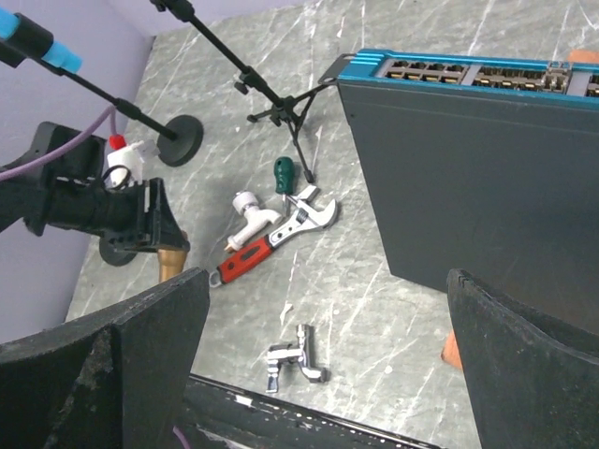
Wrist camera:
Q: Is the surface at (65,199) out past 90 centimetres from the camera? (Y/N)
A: N
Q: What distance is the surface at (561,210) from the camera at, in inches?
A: 11.1 inches
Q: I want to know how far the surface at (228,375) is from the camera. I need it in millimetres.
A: 635 millimetres
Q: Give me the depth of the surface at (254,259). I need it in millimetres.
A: 652 millimetres
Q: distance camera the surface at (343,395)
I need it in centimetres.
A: 53.7 centimetres
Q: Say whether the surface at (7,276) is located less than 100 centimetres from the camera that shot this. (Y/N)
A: Y
